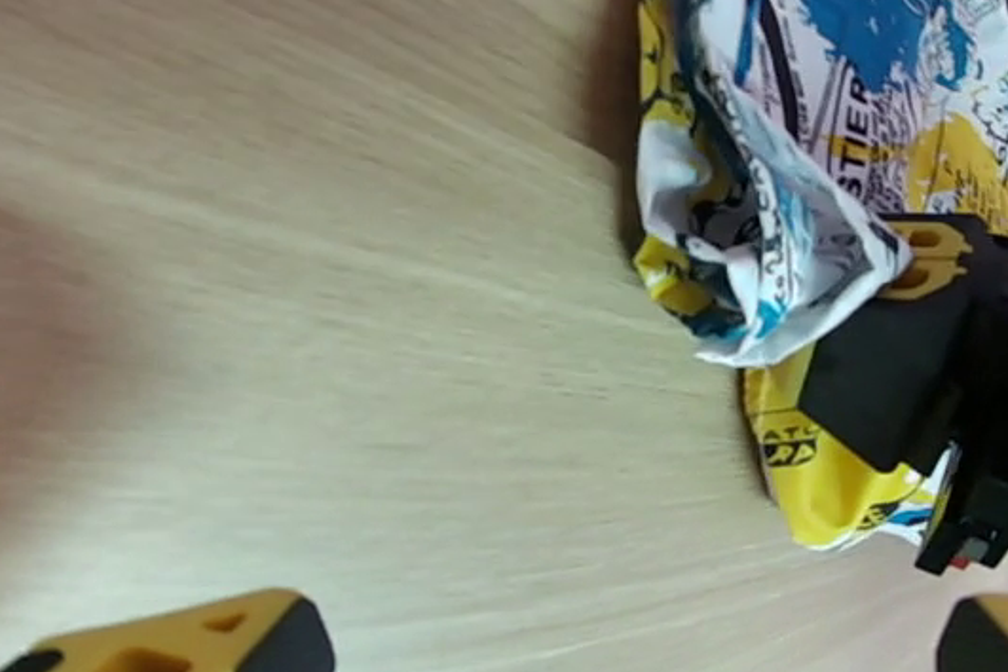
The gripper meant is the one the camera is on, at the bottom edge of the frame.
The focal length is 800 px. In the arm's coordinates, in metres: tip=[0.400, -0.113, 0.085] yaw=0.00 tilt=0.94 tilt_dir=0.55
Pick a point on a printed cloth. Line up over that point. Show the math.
Printed cloth: pixel (822, 42)
Spot straight below the gripper: (332, 497)
Error right in the image ≈ 0.165 m
Error up in the image ≈ 0.110 m
Image right, in the arm's axes = (cos(yaw), sin(yaw)) = (cos(0.00), sin(0.00)) = (1.000, 0.000)
Image up, in the arm's axes = (-sin(yaw), cos(yaw)) = (0.000, 1.000)
Move = error right * image right + error up * image up = 0.165 * (1.000, 0.000) + 0.110 * (0.000, 1.000) = (0.165, 0.110) m
Goal = tip + move = (0.400, -0.113) + (0.165, 0.110) = (0.565, -0.003) m
Distance to move = sqrt(0.165^2 + 0.110^2) = 0.198 m
Lined up to begin with (within 0.02 m)? 0.198 >= 0.02, so no
